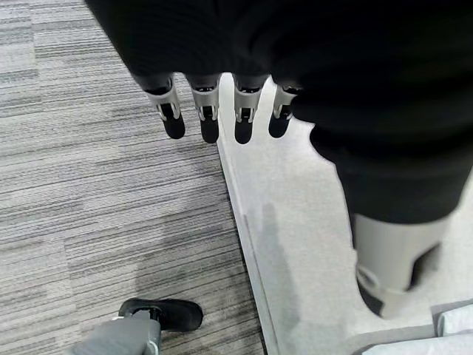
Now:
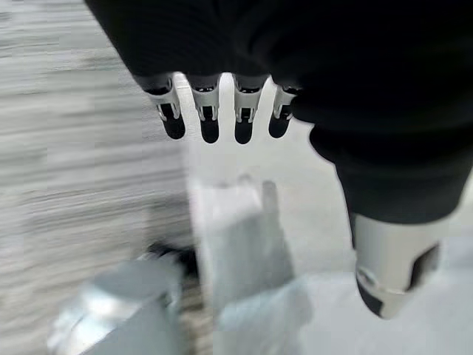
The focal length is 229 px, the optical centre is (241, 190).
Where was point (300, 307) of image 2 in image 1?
out of view
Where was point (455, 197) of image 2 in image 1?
on the gripper
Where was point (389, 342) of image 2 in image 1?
out of view
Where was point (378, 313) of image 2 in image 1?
on the gripper
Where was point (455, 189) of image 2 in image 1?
on the gripper
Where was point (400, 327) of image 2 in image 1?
out of view
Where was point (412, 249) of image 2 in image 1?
on the gripper
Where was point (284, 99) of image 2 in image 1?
on the gripper
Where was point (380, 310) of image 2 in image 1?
on the gripper
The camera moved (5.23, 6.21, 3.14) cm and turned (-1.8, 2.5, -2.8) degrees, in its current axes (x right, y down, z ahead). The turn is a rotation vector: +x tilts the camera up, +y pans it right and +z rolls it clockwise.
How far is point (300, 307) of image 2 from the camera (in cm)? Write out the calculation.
Same point in image 1: out of view, so can't triangulate
Depth ≈ 14.5 cm
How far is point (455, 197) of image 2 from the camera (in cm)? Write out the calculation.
Same point in image 1: it moves with the camera, so can't triangulate
Depth ≈ 6.6 cm
